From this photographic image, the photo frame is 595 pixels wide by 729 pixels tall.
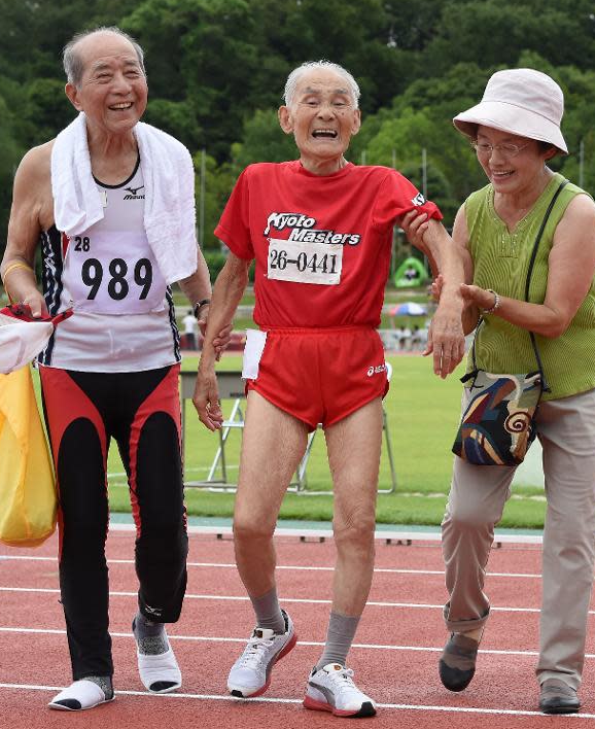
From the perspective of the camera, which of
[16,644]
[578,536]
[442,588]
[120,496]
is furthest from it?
[120,496]

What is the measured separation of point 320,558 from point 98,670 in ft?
27.0

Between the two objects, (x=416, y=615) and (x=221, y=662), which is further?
(x=416, y=615)

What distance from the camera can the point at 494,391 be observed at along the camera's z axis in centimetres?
1154

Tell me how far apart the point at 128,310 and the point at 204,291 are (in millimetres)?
927

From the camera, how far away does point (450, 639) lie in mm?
11863

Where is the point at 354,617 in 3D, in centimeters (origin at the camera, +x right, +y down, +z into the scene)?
(20, 88, 1136)

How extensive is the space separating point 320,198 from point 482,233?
1.99ft

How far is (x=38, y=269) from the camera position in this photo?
14.0 metres

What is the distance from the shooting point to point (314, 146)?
1143 centimetres

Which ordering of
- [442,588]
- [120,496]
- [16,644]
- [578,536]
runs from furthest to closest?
[120,496], [442,588], [16,644], [578,536]

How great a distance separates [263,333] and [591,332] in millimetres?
1168

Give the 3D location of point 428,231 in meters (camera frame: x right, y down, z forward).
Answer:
(0.45, -0.46, 11.27)

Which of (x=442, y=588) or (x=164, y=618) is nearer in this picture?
(x=164, y=618)

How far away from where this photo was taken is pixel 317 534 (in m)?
21.4

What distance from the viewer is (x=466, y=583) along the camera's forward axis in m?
11.7

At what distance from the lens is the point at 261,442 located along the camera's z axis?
11.4 metres

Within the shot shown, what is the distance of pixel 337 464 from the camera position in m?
11.5

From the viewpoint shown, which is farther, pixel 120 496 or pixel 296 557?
pixel 120 496

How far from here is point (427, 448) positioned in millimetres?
37212

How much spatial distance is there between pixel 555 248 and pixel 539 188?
1.10 ft

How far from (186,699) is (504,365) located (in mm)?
1642

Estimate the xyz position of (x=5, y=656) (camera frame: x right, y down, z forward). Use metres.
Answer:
(-1.20, 1.20, 13.41)
